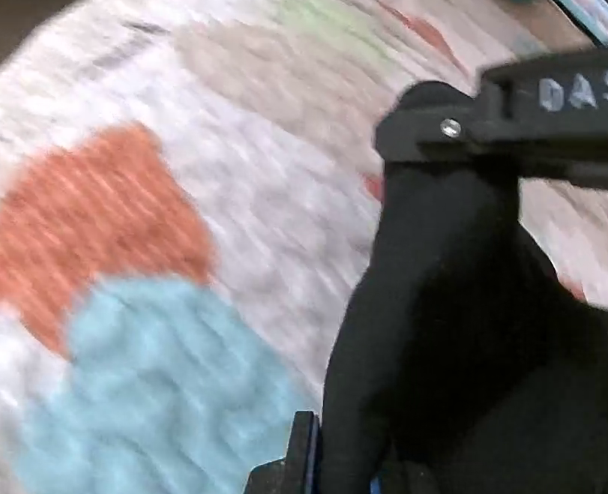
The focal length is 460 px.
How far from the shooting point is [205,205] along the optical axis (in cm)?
17.2

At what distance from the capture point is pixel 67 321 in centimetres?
12.7

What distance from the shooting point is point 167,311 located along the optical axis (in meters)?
0.14

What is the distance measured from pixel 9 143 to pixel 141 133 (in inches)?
2.27

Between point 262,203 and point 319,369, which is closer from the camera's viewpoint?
point 319,369

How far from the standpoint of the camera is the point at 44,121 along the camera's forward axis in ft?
0.55

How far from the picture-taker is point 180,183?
17.2 centimetres

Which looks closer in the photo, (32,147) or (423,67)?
(32,147)

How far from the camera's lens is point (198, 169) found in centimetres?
17.9

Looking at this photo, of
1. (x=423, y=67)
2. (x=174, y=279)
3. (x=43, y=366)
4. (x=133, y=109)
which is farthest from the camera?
(x=423, y=67)

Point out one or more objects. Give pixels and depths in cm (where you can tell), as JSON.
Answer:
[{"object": "quilted bedspread", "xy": [104, 251], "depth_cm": 14.5}, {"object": "black pants", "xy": [464, 356]}]

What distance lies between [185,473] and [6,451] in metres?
0.05

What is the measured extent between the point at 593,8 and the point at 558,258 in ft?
1.65

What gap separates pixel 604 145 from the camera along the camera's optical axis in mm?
71

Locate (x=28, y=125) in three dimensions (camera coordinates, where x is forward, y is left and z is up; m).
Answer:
(0.166, 0.117, 0.054)

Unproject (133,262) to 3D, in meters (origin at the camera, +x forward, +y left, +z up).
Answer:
(0.148, 0.057, -0.004)

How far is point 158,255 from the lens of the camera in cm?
15.4

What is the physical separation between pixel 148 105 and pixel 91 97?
0.03 m
